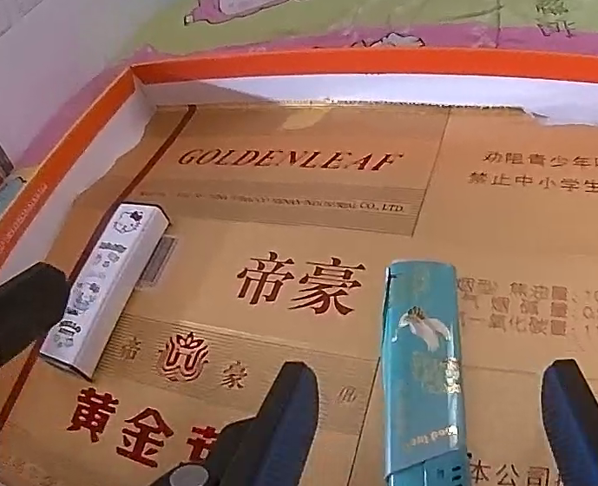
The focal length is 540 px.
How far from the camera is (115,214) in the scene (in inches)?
8.99

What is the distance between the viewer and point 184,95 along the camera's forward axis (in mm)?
296

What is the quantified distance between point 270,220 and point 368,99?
8.3cm

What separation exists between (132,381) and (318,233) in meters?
0.090

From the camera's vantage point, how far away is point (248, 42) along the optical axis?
13.76 inches

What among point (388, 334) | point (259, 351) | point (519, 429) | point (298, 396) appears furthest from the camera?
point (259, 351)

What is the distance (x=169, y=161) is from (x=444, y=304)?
0.171m

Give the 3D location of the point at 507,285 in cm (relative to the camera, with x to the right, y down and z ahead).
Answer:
(6.8, 1.4, 16.5)

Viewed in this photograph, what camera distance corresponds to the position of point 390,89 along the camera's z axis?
245 millimetres

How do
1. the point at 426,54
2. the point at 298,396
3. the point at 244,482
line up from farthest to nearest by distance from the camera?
the point at 426,54 → the point at 298,396 → the point at 244,482

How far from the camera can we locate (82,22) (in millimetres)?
391

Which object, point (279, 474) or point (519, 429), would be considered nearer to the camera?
point (279, 474)

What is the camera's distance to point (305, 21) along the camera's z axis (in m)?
0.351

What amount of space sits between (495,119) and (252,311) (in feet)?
0.451

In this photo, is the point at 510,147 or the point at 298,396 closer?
the point at 298,396

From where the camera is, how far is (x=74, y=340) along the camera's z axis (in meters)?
0.190

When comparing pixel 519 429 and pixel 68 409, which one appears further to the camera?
pixel 68 409

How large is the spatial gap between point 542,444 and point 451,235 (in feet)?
0.272

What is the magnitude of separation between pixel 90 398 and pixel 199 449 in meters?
0.054

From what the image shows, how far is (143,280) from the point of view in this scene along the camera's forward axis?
0.214 meters

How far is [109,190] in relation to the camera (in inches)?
10.51

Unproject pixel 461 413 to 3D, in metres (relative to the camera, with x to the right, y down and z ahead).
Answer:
(0.043, 0.047, 0.135)

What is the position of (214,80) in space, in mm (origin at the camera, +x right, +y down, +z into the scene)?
(-49, -87, 281)
